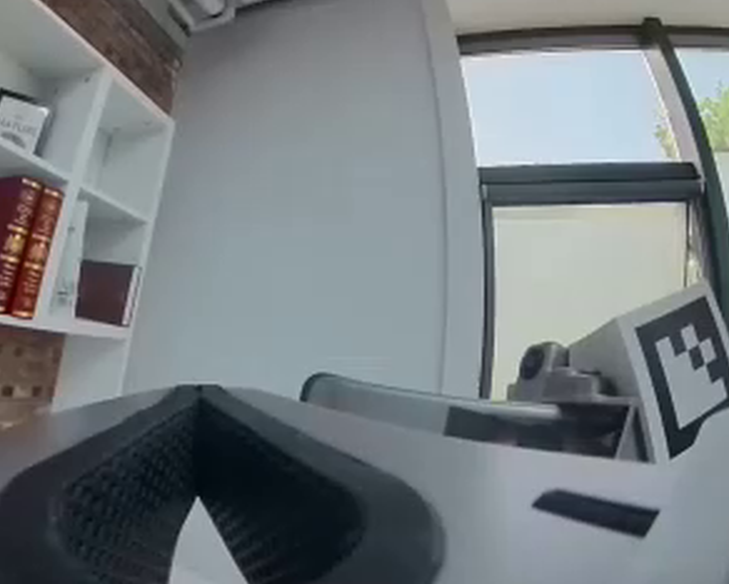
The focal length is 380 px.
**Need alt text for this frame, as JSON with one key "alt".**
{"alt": "Tilted wrist-camera view of an office with white shelves, a plain wall, a window and a box with a black-and-white marker"}

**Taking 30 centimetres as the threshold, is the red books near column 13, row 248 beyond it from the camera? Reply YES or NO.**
YES

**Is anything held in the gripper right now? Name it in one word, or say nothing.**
Nothing

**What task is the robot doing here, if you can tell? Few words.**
Unclear, no task evident

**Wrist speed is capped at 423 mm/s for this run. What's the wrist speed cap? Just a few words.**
423 mm/s

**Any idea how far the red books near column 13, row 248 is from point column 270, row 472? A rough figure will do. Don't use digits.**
seventy-one centimetres

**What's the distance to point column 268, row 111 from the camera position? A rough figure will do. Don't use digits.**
one hundred twenty-three centimetres

